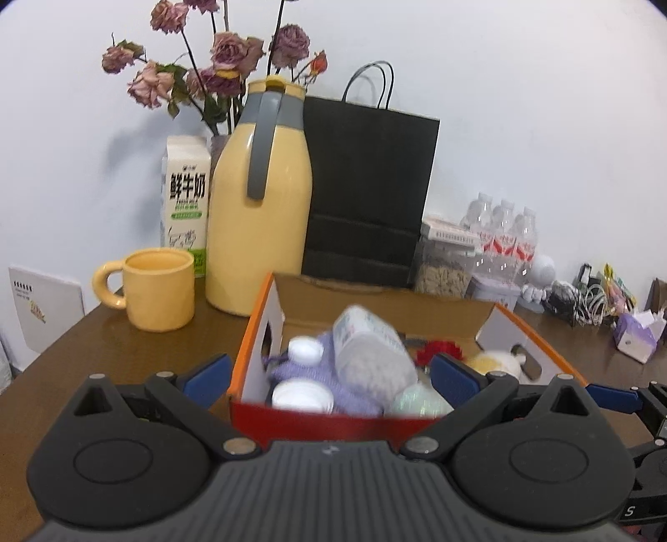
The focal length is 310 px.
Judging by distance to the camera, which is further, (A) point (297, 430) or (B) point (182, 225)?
(B) point (182, 225)

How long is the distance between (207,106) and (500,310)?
55.8cm

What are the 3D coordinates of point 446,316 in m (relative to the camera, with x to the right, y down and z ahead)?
(0.162, 0.053, 0.416)

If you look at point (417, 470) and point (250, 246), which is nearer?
point (417, 470)

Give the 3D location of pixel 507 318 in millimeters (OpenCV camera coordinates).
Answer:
(244, 56, 382)

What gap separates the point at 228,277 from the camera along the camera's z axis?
389 millimetres

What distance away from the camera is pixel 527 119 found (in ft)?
1.79

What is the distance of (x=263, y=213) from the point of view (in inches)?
14.28

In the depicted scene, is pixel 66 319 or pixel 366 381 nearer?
pixel 366 381

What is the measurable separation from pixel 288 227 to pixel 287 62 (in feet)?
0.82

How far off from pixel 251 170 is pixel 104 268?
0.22 metres

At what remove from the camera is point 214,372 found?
0.12m

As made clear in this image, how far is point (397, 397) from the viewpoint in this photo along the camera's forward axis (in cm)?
23.3

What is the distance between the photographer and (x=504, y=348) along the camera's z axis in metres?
0.37

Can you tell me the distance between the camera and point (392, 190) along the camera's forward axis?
49.6 centimetres

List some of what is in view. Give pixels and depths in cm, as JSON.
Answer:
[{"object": "black paper bag", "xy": [367, 196], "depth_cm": 50.4}, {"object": "yellow thermos jug", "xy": [261, 217], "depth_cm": 36.3}, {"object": "orange cardboard box", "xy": [250, 346], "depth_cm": 22.9}, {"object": "brown table", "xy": [125, 350], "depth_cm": 28.2}, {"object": "yellow mug", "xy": [161, 290], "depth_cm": 31.6}, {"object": "white bottle", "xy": [371, 355], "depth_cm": 24.3}]

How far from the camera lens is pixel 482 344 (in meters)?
0.42

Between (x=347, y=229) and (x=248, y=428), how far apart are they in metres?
0.39
